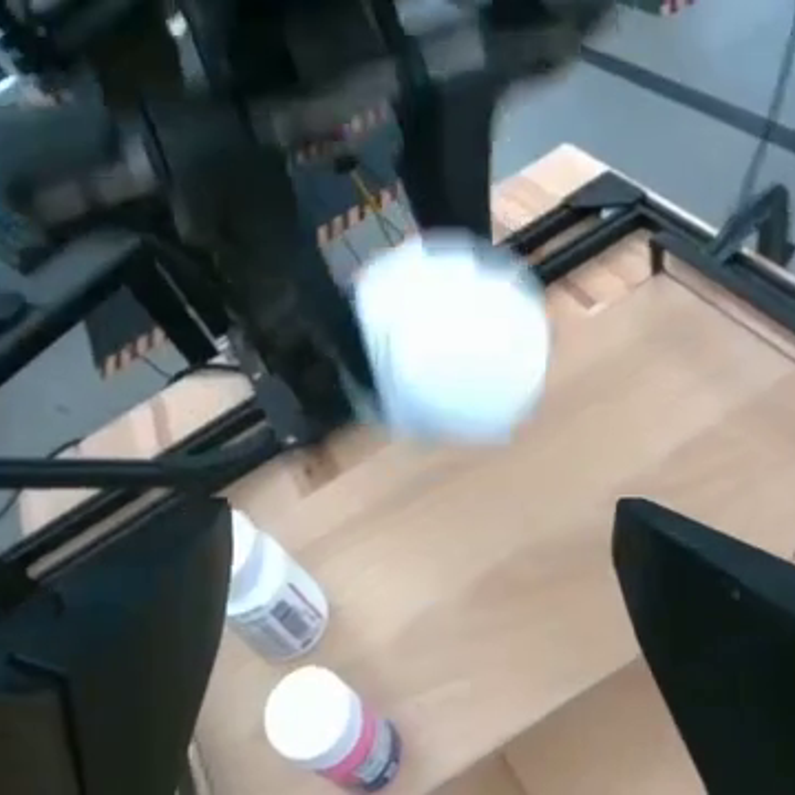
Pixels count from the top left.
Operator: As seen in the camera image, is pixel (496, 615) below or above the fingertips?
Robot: below
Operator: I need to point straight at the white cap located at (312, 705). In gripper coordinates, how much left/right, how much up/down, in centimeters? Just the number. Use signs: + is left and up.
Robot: (3, -17)
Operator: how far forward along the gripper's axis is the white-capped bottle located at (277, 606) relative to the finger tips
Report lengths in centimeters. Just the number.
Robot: 21
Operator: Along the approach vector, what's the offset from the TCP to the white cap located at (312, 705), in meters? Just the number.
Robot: 0.15
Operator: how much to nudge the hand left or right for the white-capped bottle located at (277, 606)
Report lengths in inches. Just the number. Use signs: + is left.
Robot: 2
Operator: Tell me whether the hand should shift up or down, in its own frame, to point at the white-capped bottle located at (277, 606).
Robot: down
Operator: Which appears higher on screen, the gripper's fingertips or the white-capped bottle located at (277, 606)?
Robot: the gripper's fingertips
